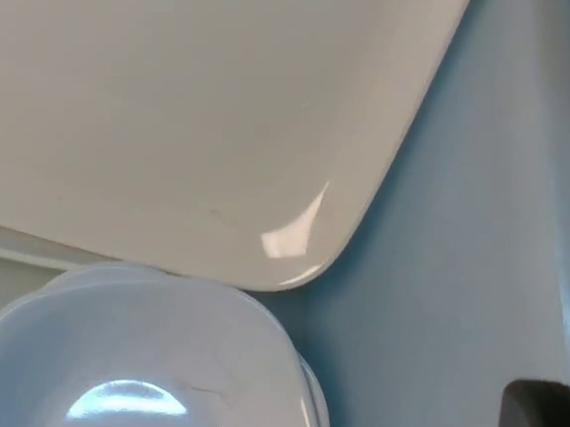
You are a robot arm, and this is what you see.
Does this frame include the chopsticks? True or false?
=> false
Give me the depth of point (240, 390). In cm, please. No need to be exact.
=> ~34 cm
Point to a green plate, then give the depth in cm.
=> I don't see the green plate anywhere in the frame.
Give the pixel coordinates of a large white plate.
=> (84, 52)
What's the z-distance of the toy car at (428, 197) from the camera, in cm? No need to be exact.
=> There isn't a toy car in this view.
